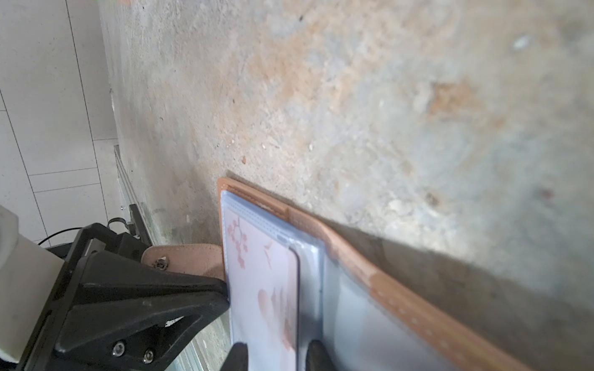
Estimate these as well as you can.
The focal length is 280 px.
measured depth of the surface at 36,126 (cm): 51
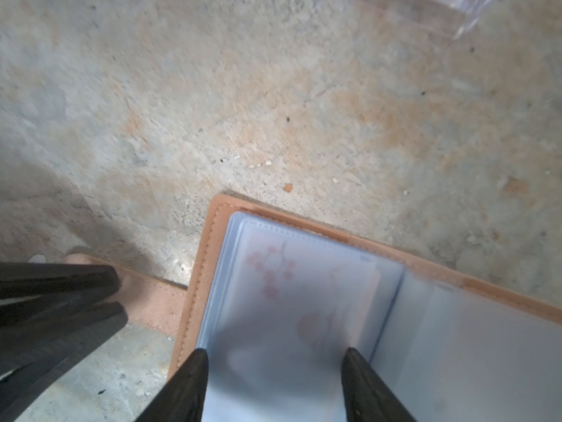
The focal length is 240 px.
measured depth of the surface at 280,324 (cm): 9
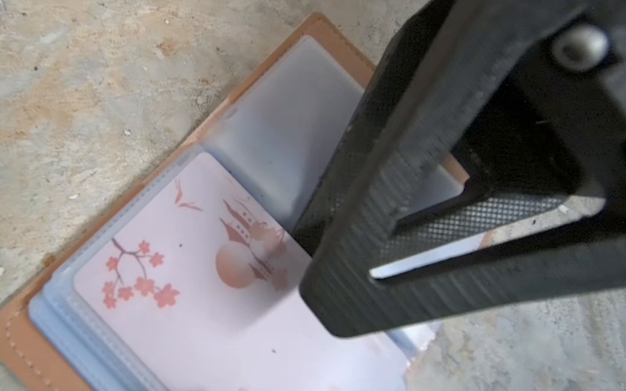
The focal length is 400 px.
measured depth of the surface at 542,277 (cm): 9
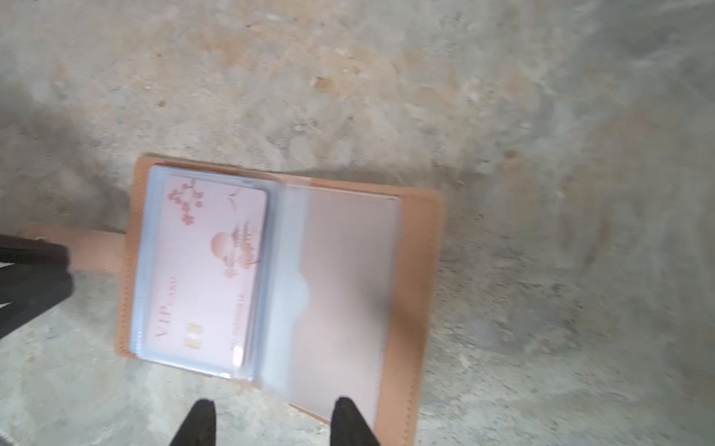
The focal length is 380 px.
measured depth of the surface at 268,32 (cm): 19
